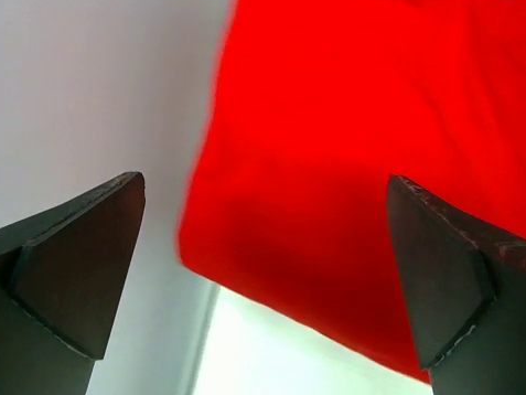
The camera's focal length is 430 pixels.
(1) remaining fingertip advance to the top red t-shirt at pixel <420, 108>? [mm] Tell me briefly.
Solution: Around 96 mm forward.
